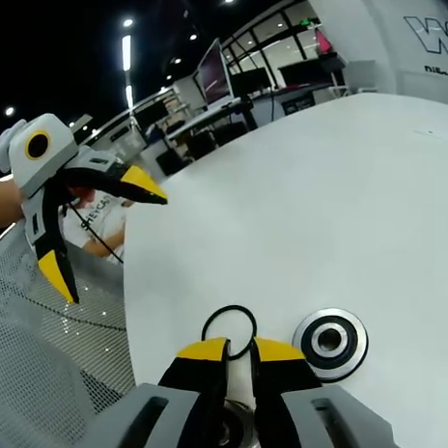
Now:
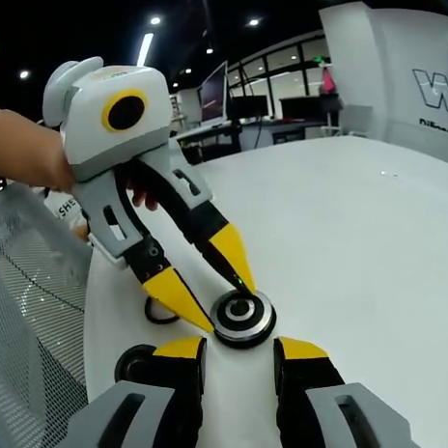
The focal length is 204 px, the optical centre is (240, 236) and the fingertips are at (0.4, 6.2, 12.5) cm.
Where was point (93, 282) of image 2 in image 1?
[129, 299]
